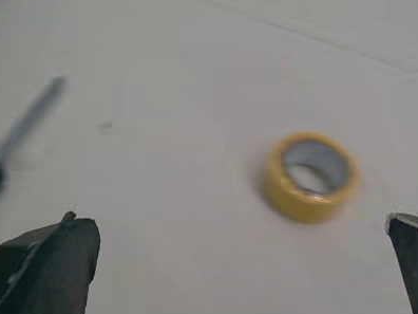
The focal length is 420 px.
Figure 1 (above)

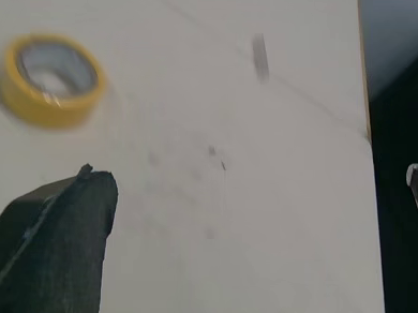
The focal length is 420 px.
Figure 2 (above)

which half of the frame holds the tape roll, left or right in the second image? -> left
